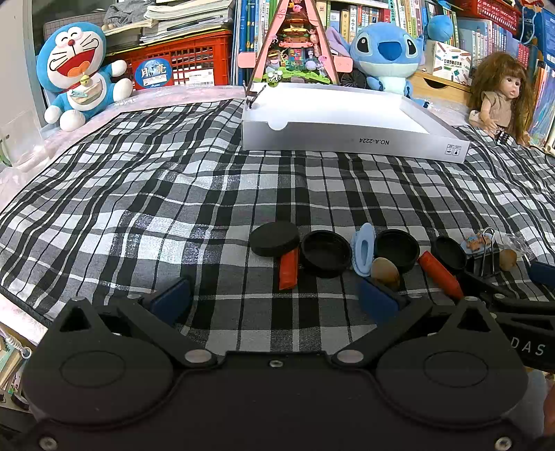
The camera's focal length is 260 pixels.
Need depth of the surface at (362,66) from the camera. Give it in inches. approximately 17.2 in
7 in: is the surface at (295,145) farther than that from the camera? yes
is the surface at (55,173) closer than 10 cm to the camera no
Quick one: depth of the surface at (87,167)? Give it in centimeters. approximately 26.6 cm
